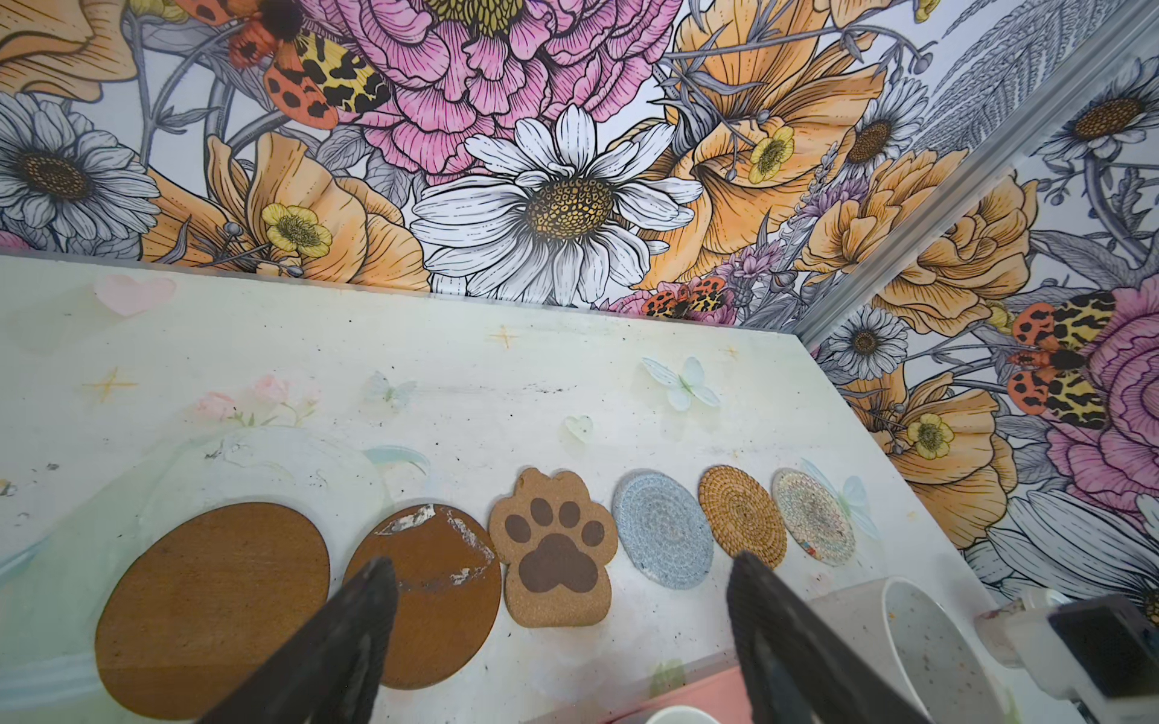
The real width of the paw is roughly 10.9 centimeters.
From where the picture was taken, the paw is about 34.4 centimeters away.
